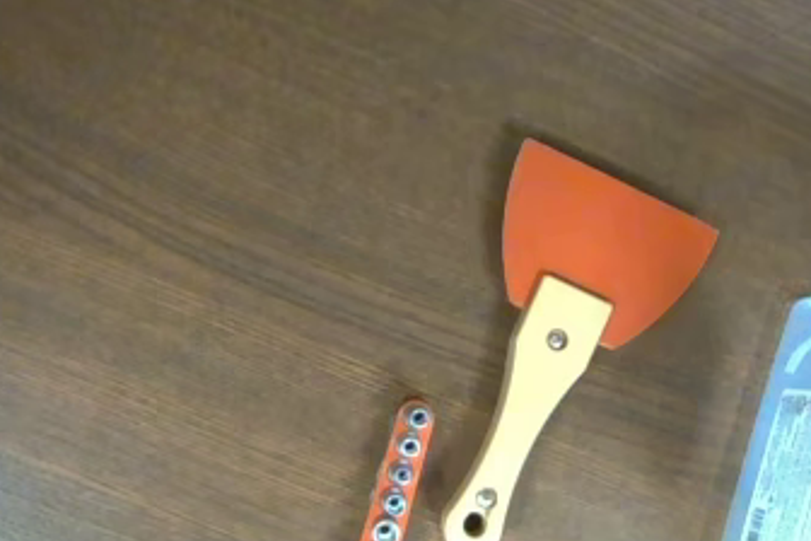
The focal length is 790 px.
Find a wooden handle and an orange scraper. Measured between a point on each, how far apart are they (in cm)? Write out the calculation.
Wooden handle: at (563, 322), depth ≈ 34.6 cm
Orange scraper: at (607, 252), depth ≈ 35.1 cm
Gap across the image ≈ 3.7 cm
Depth gap = 35.1 − 34.6 = 0.5 cm
Total distance = √(gap across the image² + depth gap²) = √(3.7² + 0.5²) = 3.7 cm
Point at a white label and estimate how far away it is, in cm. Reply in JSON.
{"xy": [804, 491], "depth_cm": 30.2}
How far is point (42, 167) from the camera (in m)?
0.348
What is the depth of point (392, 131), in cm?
36.0
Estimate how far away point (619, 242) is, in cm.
35.1
